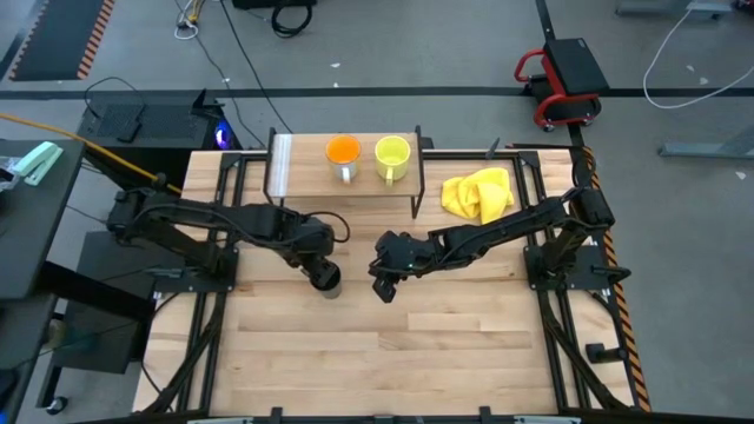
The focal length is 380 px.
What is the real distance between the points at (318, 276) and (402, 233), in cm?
22.4
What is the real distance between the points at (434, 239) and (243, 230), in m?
0.363
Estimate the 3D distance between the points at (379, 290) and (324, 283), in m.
0.121
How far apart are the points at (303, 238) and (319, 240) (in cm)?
3.4
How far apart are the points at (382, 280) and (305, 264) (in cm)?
17.8
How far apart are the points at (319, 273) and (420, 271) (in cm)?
21.4
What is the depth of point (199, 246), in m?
0.883
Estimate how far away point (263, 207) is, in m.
0.689
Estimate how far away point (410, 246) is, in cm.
71.7
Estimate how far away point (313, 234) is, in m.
0.706
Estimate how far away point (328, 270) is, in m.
0.804
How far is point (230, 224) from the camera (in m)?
0.668
